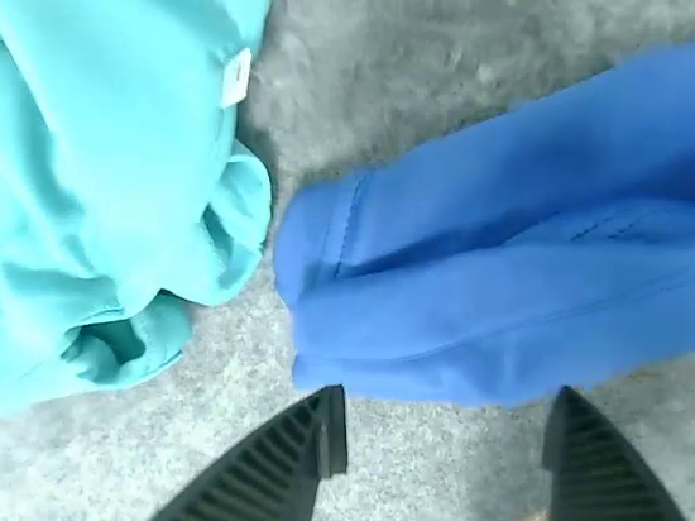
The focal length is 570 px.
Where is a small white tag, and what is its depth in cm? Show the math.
Position in the image: (236, 70)
Endpoints: (234, 103), (239, 53)
Span in pixels = √((239 - 234)² + (103 - 53)²) = 50 px
Real span ≈ 1.5 cm
Distance from the camera = focal length · real span / span in pixels = 570 · 1.5 / 50 = 17.1 cm
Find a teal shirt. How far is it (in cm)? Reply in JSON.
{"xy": [124, 199], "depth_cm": 17.0}
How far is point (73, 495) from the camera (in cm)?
24.2
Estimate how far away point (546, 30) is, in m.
0.185
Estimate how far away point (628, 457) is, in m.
0.103
